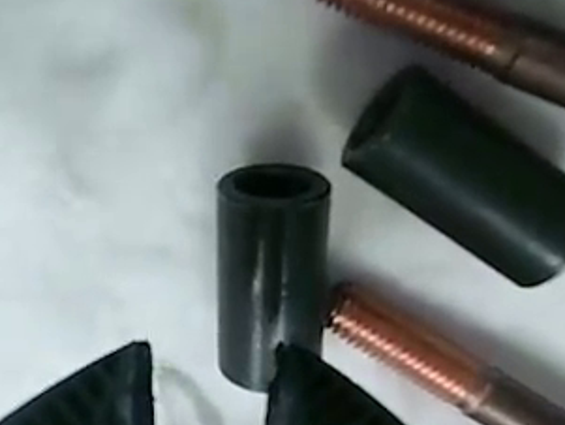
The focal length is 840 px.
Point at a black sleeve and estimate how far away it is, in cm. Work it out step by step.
Position in the image: (273, 273)
Opposite edges: (216, 278), (325, 278)
Apparent size = 325 - 216 = 109 px
Actual size ~ 1.7 cm
Distance = focal length * actual size / apparent size = 840 * 1.7 / 109 = 13.1 cm
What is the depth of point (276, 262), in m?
0.128
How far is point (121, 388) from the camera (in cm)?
12.0
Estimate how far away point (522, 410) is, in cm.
14.7
